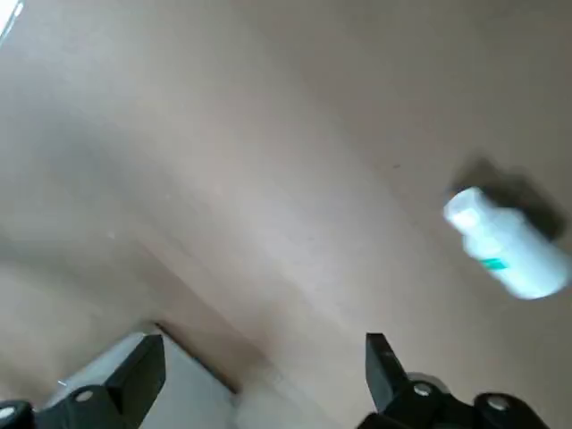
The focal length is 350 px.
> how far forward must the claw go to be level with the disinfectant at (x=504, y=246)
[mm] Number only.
106
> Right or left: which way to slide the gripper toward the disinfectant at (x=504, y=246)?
right
